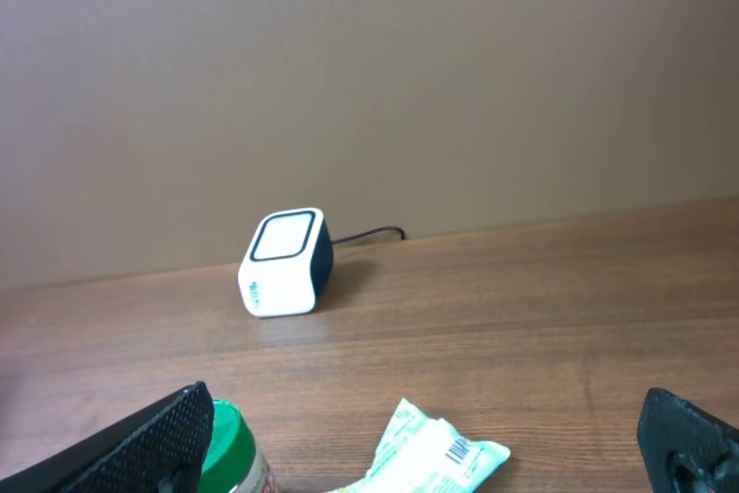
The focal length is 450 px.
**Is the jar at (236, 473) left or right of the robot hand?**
Left.

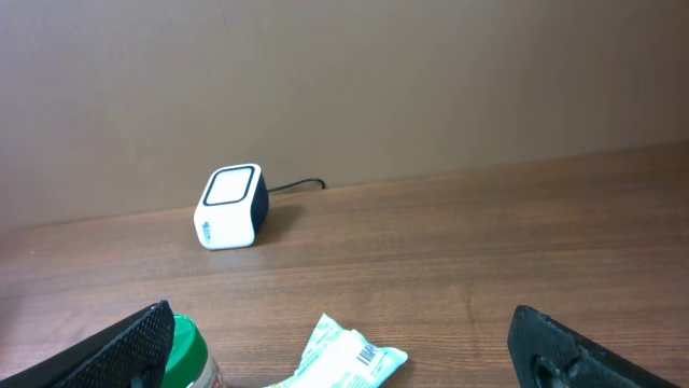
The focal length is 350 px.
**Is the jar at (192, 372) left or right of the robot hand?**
Left.

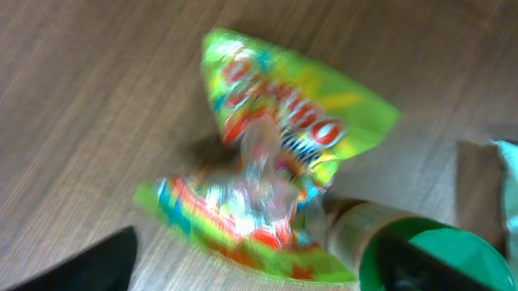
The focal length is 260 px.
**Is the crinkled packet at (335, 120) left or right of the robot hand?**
Right.

